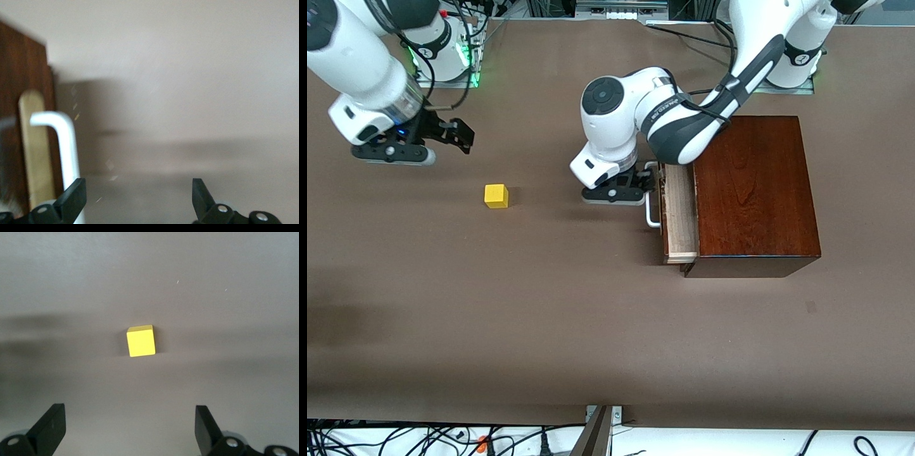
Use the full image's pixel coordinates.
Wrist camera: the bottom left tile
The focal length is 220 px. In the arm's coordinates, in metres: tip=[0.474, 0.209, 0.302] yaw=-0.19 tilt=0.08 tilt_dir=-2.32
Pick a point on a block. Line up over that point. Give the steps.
Block: pixel (141, 341)
Where the gripper would land: (145, 336)
Error right in the image ≈ -0.008 m
Error up in the image ≈ -0.009 m
Image right, in the arm's axes = (cos(yaw), sin(yaw)) = (cos(-0.19), sin(-0.19)) = (0.982, -0.189)
Image up, in the arm's axes = (-sin(yaw), cos(yaw)) = (0.189, 0.982)
Move = error right × image right + error up × image up = -0.008 × (0.982, -0.189) + (-0.009) × (0.189, 0.982) = (-0.010, -0.007) m
New position = tip + move = (0.474, 0.209) + (-0.010, -0.007) = (0.464, 0.202) m
Length of the move = √((-0.010)² + (-0.007)²) = 0.012 m
Lined up before the move (within 0.02 m)? 0.012 < 0.02, so yes
